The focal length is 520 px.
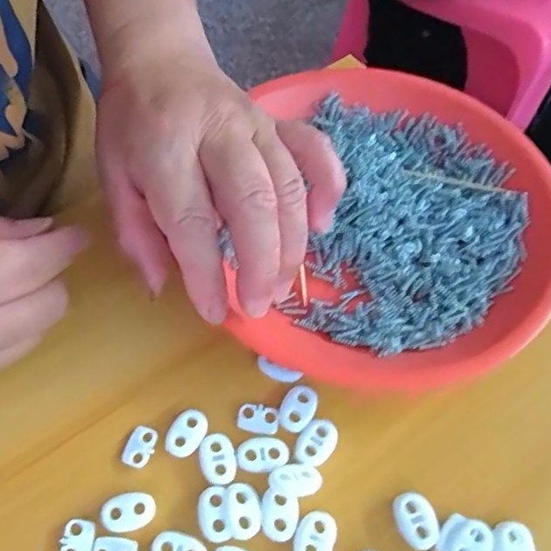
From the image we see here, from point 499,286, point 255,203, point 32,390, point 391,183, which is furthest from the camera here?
point 391,183

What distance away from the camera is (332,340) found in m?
0.257

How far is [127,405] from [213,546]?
0.250ft

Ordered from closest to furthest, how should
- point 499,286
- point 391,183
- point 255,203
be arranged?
point 255,203
point 499,286
point 391,183

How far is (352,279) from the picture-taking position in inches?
10.95

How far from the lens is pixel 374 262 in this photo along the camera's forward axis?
27.8 centimetres

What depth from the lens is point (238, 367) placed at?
0.809ft

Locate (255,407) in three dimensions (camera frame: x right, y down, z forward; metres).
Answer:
(-0.009, 0.061, 0.236)

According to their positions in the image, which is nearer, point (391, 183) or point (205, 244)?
point (205, 244)

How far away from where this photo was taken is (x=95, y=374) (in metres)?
0.247

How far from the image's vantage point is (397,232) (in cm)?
28.6

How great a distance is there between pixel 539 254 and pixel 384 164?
0.092 meters

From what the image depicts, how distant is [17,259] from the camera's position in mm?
205

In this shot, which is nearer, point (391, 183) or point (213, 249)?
point (213, 249)

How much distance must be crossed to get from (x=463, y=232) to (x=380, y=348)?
8.2cm

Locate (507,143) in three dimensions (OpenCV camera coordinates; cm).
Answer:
(12.1, -6.8, 30.7)

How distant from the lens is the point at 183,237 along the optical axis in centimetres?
20.1

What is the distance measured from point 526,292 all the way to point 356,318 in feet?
0.257

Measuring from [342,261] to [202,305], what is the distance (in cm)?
9.4

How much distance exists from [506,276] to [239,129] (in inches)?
5.94

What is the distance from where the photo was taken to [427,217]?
0.293m

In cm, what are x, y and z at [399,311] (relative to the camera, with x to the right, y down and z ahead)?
(5.9, 1.8, 26.4)

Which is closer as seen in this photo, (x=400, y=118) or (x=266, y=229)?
(x=266, y=229)
